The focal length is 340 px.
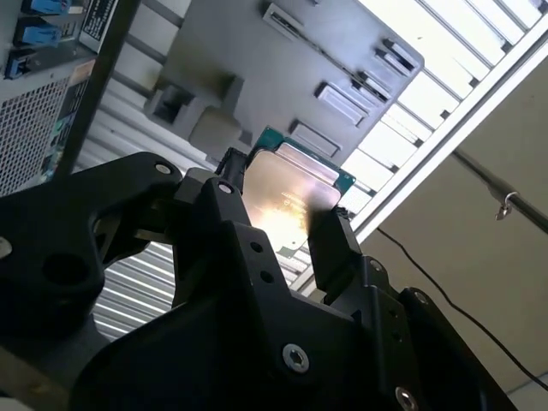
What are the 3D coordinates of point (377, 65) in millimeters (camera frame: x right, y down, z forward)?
(103, -139, 335)

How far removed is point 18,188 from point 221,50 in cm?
22.8

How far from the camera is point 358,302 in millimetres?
99

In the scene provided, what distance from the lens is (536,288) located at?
1646mm

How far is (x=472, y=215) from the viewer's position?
1403mm

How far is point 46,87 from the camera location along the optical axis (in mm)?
254

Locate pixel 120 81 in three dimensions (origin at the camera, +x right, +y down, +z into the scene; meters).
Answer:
(-0.157, -0.126, 0.345)

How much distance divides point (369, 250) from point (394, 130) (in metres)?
1.218

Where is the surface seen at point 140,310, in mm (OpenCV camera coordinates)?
(-207, 165, 527)

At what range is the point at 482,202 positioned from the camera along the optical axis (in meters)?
1.370

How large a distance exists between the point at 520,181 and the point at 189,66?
4.893ft

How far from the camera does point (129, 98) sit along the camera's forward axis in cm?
35.4

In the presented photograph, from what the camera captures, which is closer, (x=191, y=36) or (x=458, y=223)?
(x=191, y=36)

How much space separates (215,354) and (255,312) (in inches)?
0.43

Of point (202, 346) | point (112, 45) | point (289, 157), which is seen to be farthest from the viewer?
point (112, 45)

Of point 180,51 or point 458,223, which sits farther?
point 458,223

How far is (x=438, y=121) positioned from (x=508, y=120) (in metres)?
1.113

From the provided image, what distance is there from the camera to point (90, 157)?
15.25 inches

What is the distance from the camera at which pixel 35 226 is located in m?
0.065

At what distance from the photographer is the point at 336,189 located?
0.462 feet

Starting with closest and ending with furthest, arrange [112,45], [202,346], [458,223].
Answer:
1. [202,346]
2. [112,45]
3. [458,223]

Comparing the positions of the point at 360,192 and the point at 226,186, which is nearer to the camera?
the point at 226,186

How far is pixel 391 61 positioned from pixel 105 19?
261mm
